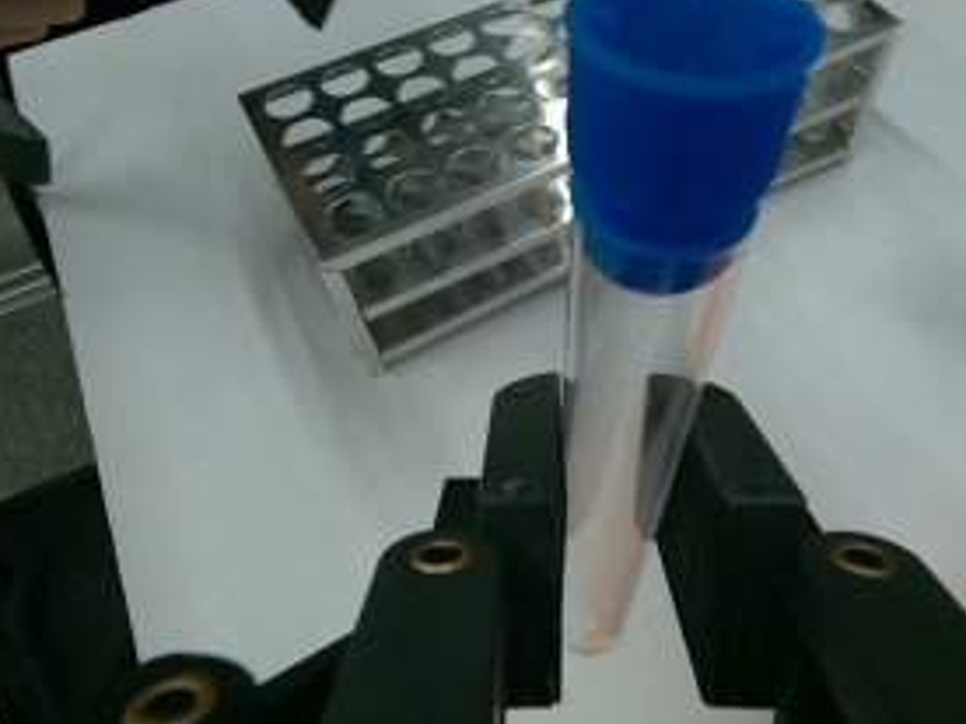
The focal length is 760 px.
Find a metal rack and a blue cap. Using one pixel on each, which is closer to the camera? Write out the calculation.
Metal rack: pixel (411, 131), depth ≈ 28.1 cm
Blue cap: pixel (694, 40), depth ≈ 4.4 cm
Depths: 4.4 < 28.1
Closer: blue cap
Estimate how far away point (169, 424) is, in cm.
30.8
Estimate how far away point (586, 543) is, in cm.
8.8
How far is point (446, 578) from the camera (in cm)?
6.6
